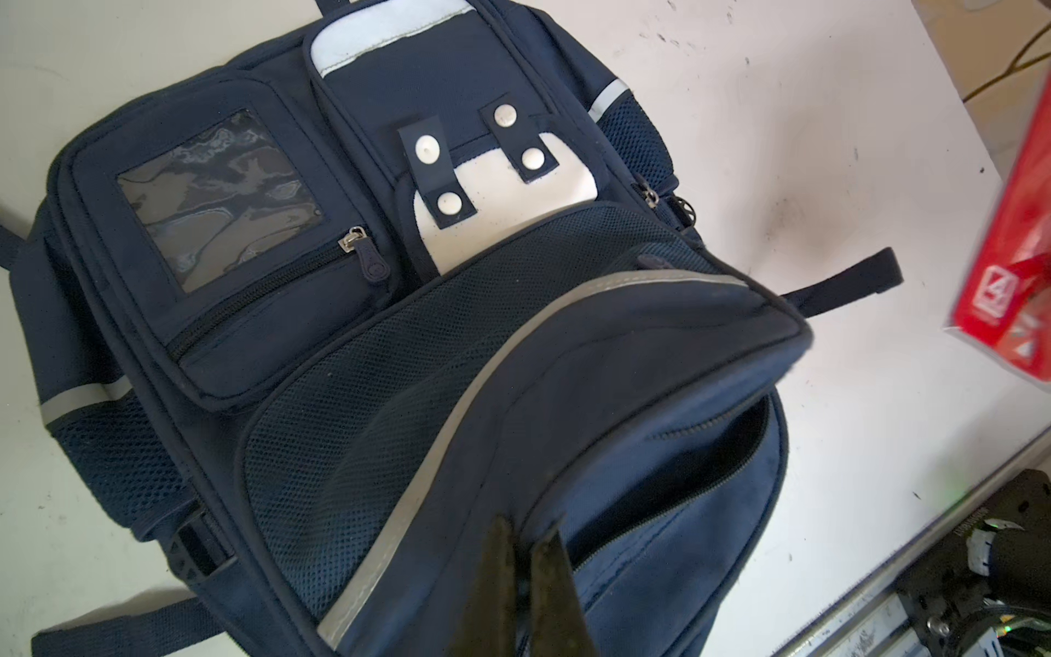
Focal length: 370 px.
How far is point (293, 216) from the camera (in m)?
0.199
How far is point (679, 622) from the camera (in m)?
0.152
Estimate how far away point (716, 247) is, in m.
0.326
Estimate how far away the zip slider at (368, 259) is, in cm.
20.6
